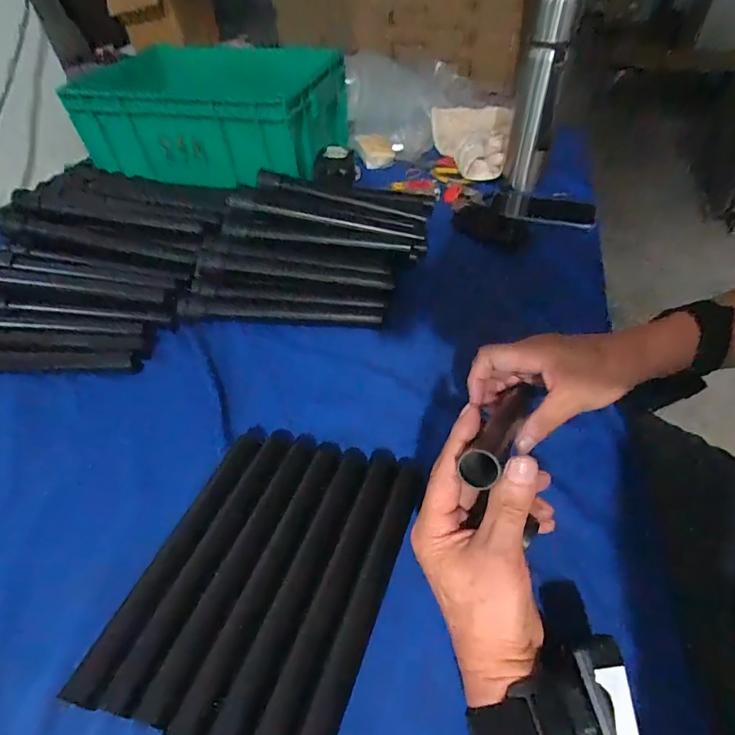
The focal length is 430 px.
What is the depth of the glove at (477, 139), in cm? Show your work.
Edges: (430, 124), (512, 124)
Physical size ≈ 15.4 cm
Size in pixels = 512 - 430 = 82 px
Distance from the camera = focal length · physical size / size in pixels = 430 · 15.4 / 82 = 80.8 cm
